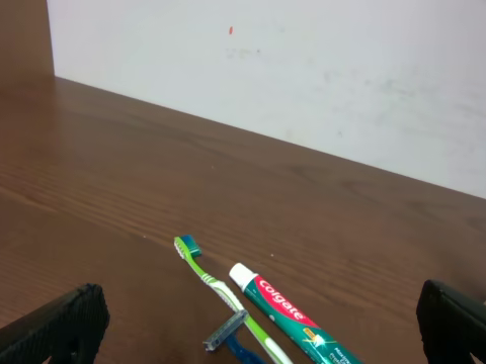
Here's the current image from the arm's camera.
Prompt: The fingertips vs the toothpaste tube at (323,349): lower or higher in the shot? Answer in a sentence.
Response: The fingertips are higher in the shot.

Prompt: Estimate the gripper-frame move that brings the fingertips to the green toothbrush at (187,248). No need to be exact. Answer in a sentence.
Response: Go 7 cm to the left, 13 cm down and 19 cm forward.

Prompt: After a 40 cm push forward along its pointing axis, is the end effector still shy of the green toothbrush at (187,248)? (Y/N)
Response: N

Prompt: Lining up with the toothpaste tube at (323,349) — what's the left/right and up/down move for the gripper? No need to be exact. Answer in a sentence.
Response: Along its own axes, the gripper should go toward the toothpaste tube at (323,349) by 5 cm to the right and 16 cm down.

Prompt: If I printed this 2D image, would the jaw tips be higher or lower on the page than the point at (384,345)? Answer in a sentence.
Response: In the 2D image, the jaw tips appear higher than the point at (384,345).

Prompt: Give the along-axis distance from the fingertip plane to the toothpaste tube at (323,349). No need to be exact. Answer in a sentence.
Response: In the pointing direction, the distance still to close between the jaws and the toothpaste tube at (323,349) is 10 cm.

